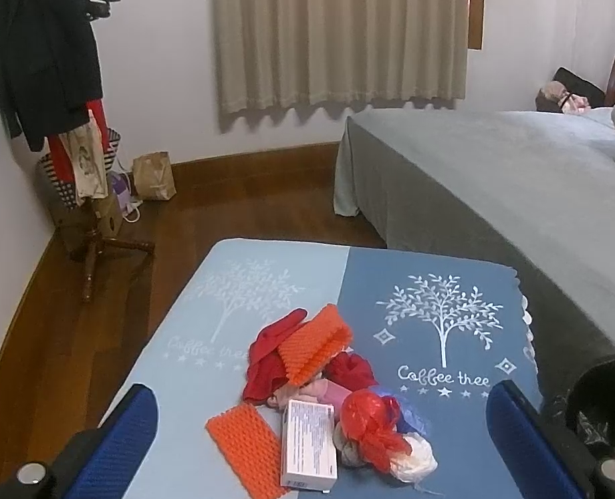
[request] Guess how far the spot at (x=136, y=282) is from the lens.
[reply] 1.62 metres
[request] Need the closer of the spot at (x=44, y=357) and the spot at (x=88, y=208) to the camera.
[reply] The spot at (x=44, y=357)
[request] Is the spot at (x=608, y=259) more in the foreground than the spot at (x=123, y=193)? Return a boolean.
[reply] True
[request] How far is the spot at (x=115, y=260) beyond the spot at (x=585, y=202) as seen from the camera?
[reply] 0.66 metres
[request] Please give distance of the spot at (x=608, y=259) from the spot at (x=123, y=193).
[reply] 2.23 metres
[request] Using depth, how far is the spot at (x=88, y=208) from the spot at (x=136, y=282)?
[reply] 0.38 metres
